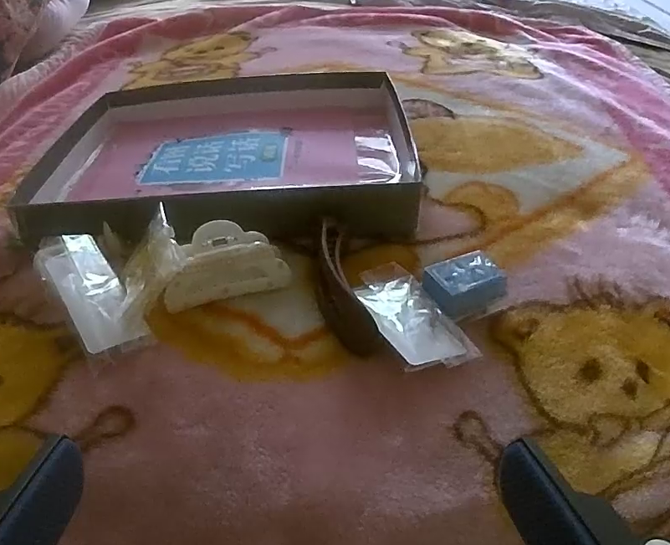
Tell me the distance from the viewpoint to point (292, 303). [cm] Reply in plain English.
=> Point (292, 303) has a depth from the camera of 29.4 cm.
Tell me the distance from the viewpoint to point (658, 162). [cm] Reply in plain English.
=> Point (658, 162) has a depth from the camera of 43.4 cm.
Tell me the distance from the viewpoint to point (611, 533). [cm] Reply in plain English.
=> Point (611, 533) has a depth from the camera of 7.2 cm.
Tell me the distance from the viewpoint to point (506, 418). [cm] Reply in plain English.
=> Point (506, 418) has a depth from the camera of 23.5 cm.
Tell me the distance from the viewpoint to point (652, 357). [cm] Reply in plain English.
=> Point (652, 357) has a depth from the camera of 26.2 cm.
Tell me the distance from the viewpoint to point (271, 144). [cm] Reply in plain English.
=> Point (271, 144) has a depth from the camera of 43.9 cm.
